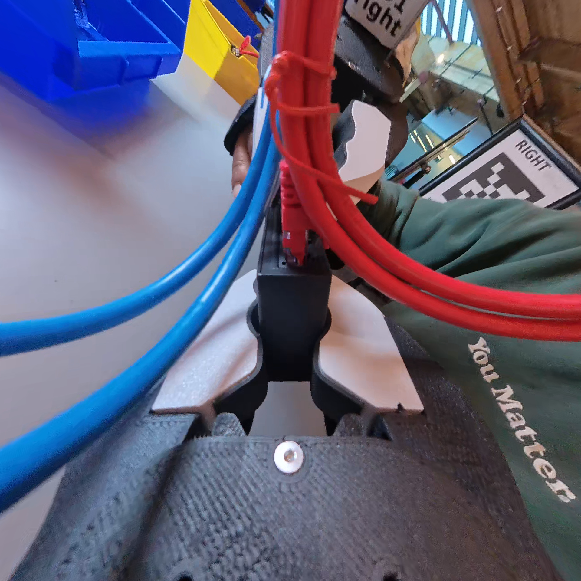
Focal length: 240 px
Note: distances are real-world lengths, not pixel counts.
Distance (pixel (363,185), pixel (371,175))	0.006 m.
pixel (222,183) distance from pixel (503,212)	0.367 m.
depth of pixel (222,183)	0.315 m.
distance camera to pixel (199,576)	0.036 m.
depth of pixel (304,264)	0.077 m.
